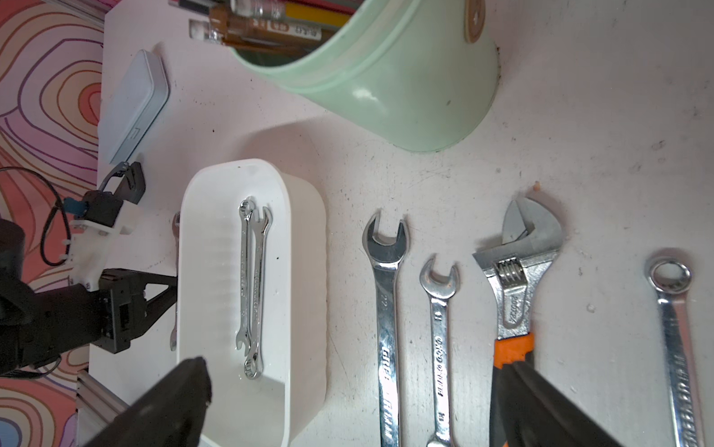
The z-distance from the camera to the point at (601, 259) is 19 cm.
Comparing the point at (412, 316) with the point at (198, 413), the object at greater depth is the point at (412, 316).
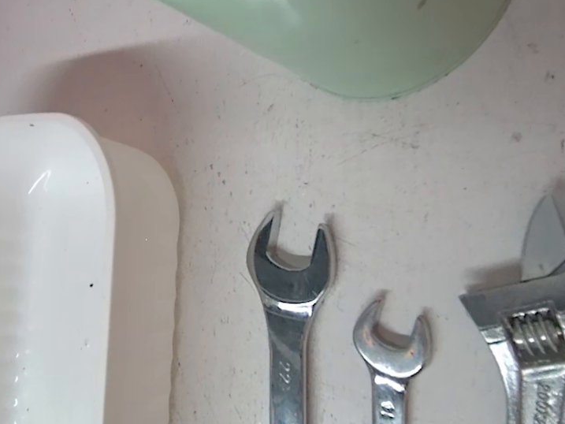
The z-distance from the camera to the point at (174, 181) is 29 cm.
Comparing the point at (505, 371) with the point at (320, 231), the object at greater depth is the point at (320, 231).
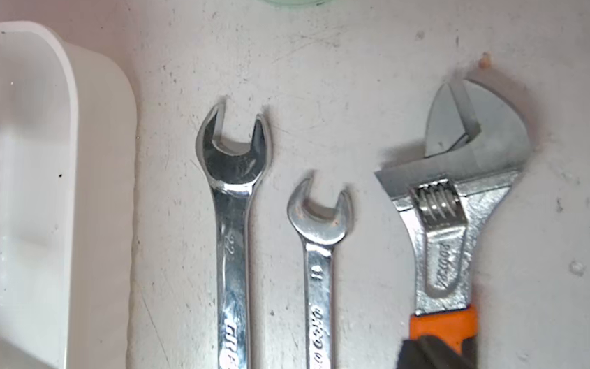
The z-distance from the camera to the point at (119, 86) is 25 cm.
Comparing the point at (21, 193) with the point at (342, 192), the object at greater depth is the point at (21, 193).
